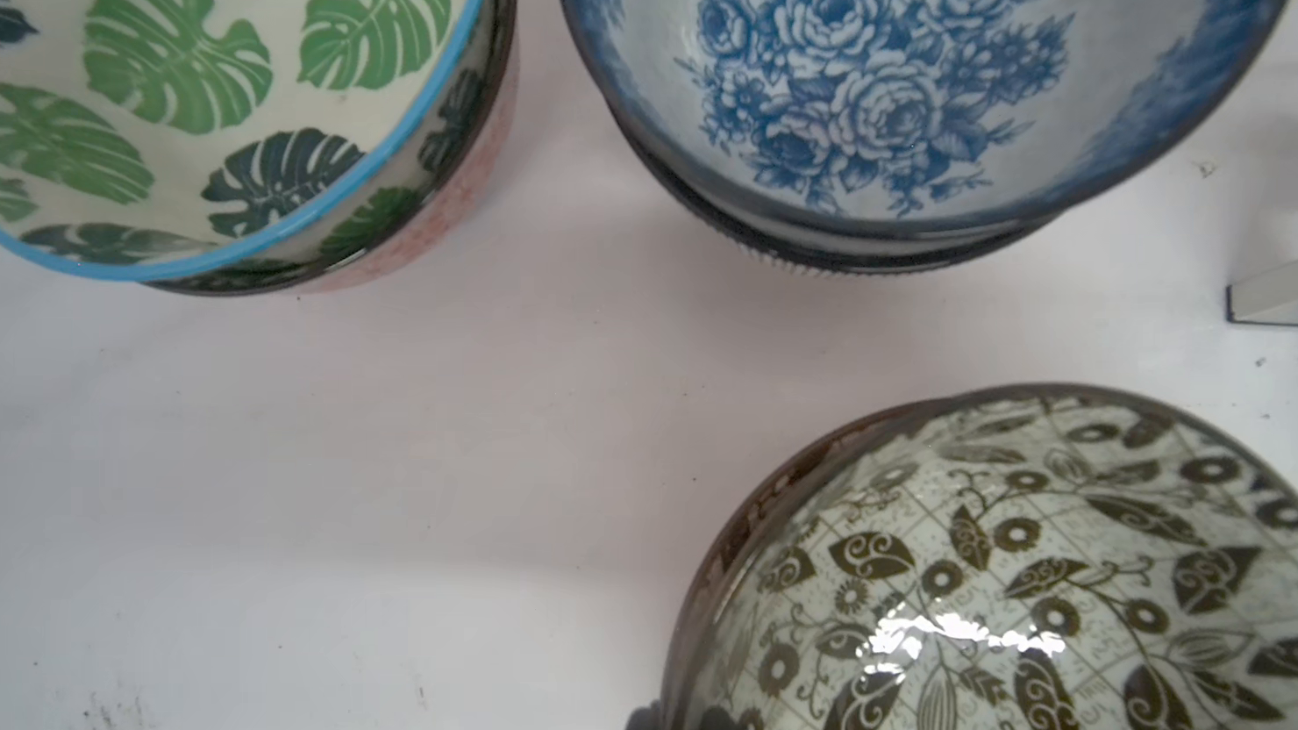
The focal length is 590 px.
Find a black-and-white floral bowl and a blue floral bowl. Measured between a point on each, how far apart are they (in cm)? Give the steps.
Black-and-white floral bowl: pixel (1030, 670), depth ~ 12.9 cm
Blue floral bowl: pixel (875, 53), depth ~ 14.0 cm
Difference across the image ~ 13.6 cm
Depth difference = 14.0 - 12.9 = 1.1 cm
Straight-line distance = sqrt(difference across the image**2 + depth difference**2) = sqrt(13.6**2 + 1.1**2) = 13.6 cm
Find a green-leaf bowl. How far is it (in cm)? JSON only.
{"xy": [192, 71], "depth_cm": 14.7}
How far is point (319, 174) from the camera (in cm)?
14.9
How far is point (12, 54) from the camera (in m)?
0.123
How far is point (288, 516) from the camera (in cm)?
16.7
